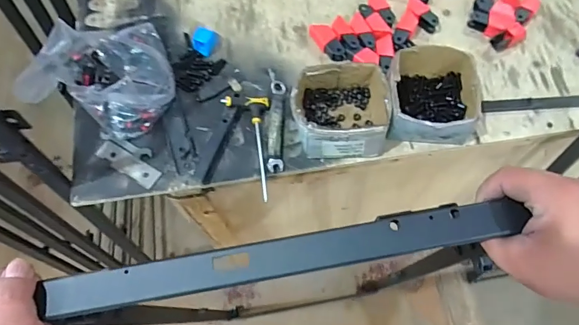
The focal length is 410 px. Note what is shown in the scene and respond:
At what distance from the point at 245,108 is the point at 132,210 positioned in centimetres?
91.7

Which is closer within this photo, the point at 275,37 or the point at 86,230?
the point at 275,37

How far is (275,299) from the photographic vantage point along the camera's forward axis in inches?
55.13

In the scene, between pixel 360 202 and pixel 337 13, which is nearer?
pixel 337 13

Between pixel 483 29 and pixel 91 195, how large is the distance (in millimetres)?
827

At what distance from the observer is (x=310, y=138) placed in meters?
0.676

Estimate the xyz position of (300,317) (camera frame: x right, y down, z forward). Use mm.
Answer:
(37, 506, 1308)

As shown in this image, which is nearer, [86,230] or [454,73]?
[454,73]

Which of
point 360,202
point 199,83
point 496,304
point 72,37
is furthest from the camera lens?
point 496,304

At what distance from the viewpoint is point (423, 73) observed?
0.781 m

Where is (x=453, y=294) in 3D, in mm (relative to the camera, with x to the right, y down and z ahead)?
(562, 451, 1342)

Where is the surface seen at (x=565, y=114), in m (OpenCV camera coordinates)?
(0.535, -0.093, 0.764)

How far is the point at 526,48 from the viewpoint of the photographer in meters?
0.865

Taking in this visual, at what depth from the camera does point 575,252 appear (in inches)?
11.20

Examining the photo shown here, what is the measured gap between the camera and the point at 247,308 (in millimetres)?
1333

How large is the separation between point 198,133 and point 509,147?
629 mm

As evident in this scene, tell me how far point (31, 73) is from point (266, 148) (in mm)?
401

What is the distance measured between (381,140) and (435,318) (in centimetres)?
88.4

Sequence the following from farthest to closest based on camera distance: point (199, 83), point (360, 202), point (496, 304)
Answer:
point (496, 304) → point (360, 202) → point (199, 83)

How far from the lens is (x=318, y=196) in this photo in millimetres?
902

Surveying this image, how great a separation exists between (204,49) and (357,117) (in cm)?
32.1

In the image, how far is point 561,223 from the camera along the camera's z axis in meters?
0.289

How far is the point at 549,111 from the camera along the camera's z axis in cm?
77.5
